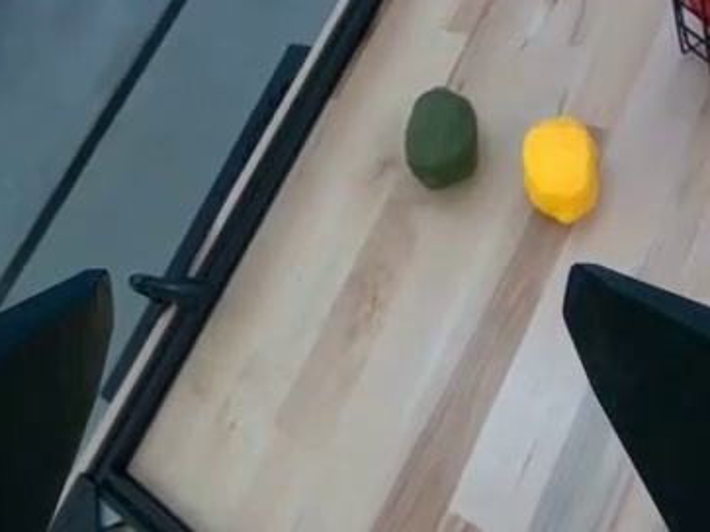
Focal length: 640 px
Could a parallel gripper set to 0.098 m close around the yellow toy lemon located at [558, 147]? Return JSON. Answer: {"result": true}
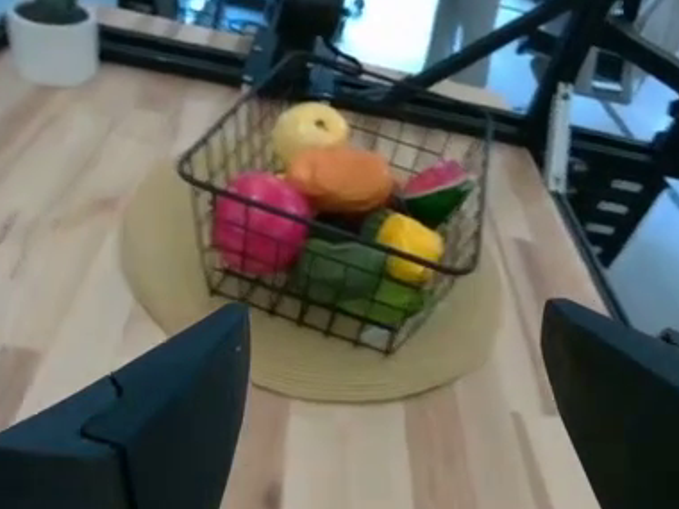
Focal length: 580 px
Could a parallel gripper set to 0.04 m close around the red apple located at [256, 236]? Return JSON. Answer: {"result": false}
